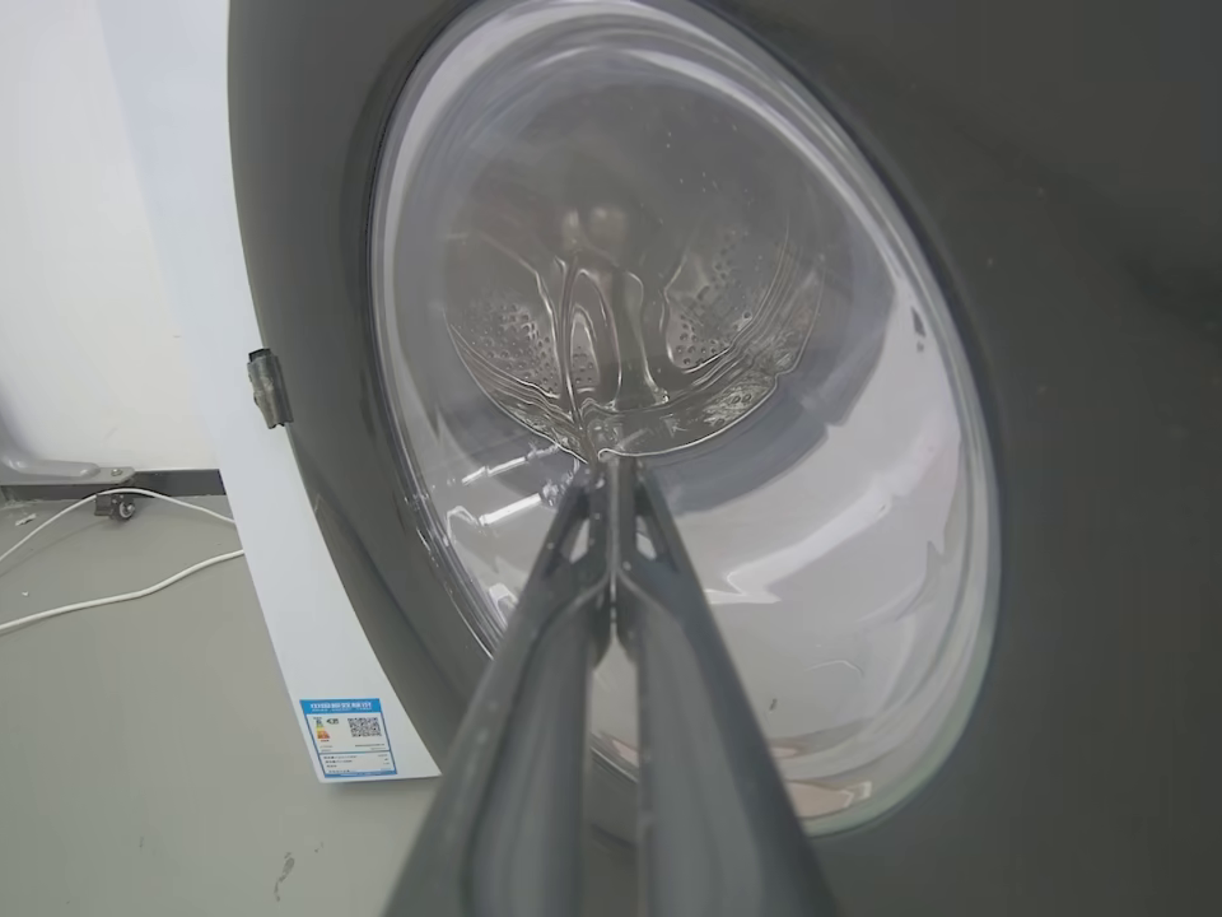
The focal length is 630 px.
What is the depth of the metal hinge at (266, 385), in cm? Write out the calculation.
Actual size ~ 4.7 cm
Edge pixels: (258, 351), (277, 426)
Size in the image = sqrt((277 - 258)**2 + (426 - 351)**2) = 77 px
Depth = focal length * actual size / size in the image = 630 * 4.7 / 77 = 38.5 cm
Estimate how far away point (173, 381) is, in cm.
99.7
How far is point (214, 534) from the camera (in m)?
1.008
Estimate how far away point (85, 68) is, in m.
0.784
